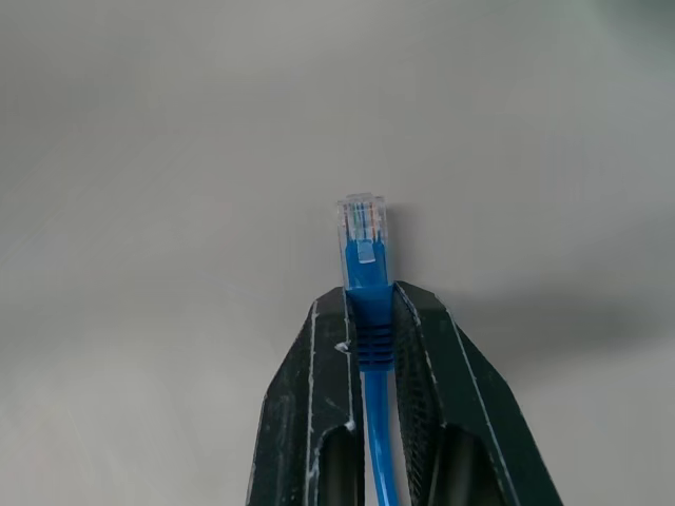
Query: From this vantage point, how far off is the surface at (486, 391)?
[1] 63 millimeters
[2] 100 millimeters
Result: 1
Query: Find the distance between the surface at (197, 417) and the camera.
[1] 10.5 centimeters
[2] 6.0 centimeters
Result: 1
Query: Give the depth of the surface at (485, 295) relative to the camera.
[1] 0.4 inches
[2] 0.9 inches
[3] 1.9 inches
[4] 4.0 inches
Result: 4
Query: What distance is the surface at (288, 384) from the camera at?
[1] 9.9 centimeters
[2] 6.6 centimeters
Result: 2
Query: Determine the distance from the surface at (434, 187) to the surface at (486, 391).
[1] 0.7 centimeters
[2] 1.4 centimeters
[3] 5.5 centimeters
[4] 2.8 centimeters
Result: 3
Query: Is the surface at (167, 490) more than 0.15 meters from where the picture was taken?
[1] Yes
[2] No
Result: 2
